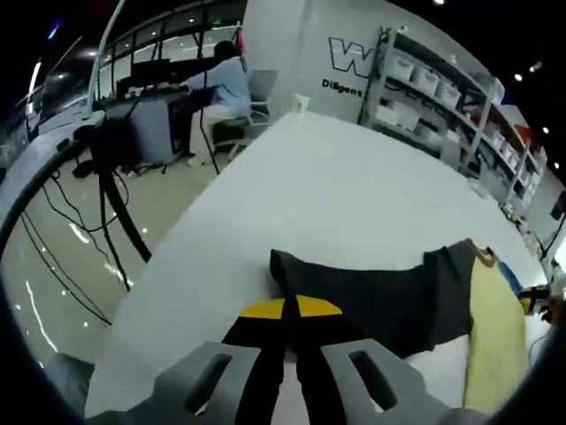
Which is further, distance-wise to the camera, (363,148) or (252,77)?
(252,77)

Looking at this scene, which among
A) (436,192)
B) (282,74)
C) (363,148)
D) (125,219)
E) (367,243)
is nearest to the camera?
(367,243)

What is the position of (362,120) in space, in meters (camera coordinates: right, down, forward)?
(0.979, -1.176, 2.096)

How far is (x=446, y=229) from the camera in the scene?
28.3 cm

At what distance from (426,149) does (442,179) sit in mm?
1918

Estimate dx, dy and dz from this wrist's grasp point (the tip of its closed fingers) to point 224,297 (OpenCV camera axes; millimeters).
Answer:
(-53, 26, 24)

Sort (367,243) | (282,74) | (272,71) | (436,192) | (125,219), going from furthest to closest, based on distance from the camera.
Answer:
(282,74) → (272,71) → (436,192) → (125,219) → (367,243)

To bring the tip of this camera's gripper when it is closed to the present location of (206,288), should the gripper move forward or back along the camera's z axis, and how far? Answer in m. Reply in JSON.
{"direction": "forward", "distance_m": 0.026}

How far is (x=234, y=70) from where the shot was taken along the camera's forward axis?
133.6 centimetres

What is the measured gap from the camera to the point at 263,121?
1.818m

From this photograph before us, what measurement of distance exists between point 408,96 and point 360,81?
70.6 cm

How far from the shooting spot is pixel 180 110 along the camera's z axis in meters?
1.452

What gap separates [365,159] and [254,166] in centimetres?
29.9

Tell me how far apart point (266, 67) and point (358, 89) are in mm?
1202

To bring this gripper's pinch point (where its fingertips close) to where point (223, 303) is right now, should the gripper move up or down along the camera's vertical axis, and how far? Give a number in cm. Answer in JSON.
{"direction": "down", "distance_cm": 3.0}

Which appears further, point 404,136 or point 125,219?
point 404,136

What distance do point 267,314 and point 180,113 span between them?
2.030m

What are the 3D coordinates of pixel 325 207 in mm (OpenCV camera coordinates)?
(56, -6, 266)

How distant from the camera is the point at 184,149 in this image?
5.851 ft

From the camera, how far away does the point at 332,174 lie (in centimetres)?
34.7

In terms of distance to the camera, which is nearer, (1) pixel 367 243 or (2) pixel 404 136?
(1) pixel 367 243

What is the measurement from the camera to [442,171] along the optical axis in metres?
0.641

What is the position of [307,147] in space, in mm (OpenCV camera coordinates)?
(49, -154, 432)

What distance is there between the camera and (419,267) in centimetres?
19.8

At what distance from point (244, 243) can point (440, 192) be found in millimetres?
568

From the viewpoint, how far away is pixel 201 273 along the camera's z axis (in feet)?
0.528

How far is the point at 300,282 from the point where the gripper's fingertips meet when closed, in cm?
2.5
